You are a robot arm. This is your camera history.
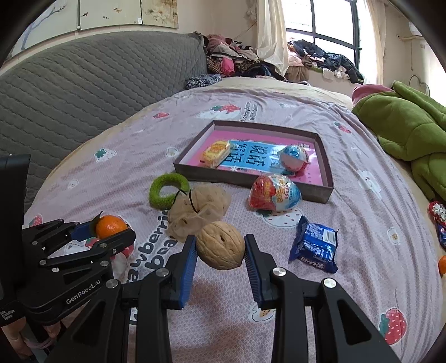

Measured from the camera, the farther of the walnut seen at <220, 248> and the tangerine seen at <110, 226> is the tangerine.
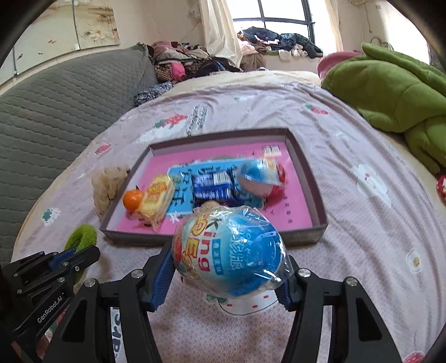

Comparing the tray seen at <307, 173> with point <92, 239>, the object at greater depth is the tray seen at <307, 173>.
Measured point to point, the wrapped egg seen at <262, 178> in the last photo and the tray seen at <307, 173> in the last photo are 0.083 m apart.
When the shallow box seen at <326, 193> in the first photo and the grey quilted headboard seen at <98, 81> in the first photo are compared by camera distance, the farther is the grey quilted headboard.
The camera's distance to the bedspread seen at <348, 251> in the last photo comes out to 0.146 m.
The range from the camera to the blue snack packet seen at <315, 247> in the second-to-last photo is 0.180 m.
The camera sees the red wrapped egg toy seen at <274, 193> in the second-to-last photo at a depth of 0.226 m.
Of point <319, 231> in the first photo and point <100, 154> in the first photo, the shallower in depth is point <319, 231> in the first photo.
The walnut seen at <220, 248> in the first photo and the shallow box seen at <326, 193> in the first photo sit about 0.236 m from each other.
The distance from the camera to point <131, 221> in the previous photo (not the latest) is 0.256 m.
